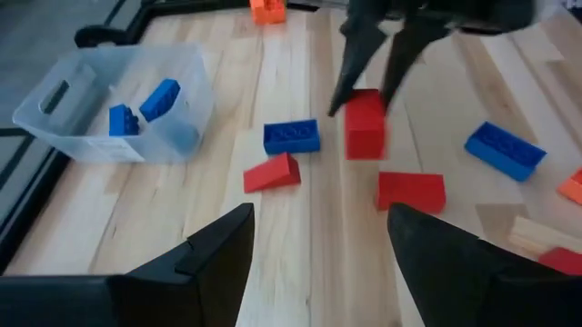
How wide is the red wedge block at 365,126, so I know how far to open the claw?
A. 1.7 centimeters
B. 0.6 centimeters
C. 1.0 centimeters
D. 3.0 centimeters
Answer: D
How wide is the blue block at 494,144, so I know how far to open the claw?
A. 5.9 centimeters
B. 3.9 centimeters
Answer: B
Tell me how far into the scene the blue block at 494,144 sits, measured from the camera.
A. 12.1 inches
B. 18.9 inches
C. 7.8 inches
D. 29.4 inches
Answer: A
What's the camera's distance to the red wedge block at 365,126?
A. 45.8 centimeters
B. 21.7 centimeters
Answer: B
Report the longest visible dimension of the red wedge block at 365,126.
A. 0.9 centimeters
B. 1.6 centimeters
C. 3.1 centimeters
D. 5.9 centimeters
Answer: D
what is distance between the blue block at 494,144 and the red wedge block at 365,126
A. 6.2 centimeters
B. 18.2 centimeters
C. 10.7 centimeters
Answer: B
